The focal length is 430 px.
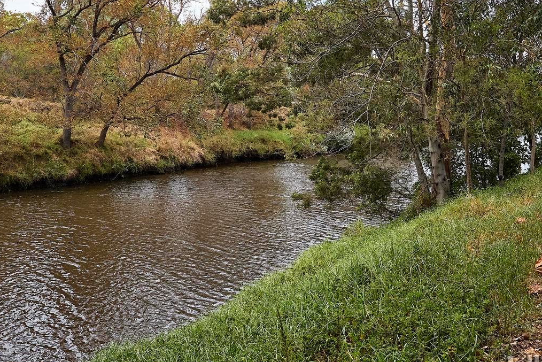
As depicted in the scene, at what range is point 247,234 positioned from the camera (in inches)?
509

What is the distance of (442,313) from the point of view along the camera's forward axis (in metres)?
4.17

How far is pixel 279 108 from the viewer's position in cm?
1563

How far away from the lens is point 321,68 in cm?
1217

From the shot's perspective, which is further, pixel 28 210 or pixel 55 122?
pixel 55 122

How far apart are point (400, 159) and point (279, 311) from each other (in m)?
9.85

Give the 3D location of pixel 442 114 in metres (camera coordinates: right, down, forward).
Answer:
(4.46, -1.73, 10.80)

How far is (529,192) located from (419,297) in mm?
6809

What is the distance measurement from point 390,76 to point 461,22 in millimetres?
2865

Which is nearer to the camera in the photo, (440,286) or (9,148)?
(440,286)

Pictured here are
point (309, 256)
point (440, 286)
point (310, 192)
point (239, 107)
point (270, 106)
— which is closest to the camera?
point (440, 286)

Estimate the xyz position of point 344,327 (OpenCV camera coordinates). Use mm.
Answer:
(755, 1486, 4403)

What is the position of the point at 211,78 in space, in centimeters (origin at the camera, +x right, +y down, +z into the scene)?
(-313, -543, 2235)

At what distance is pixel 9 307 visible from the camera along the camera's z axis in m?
8.26

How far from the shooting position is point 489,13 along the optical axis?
8.87 metres

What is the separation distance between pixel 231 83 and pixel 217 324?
9610mm

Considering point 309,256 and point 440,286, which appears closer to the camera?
point 440,286

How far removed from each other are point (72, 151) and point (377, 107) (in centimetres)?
1571

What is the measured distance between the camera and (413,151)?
40.9ft

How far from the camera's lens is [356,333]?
4.27 meters

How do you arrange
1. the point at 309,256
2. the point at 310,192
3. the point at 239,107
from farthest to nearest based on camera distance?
the point at 239,107 → the point at 310,192 → the point at 309,256

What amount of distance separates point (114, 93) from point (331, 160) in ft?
41.1

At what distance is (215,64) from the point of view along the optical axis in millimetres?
26483
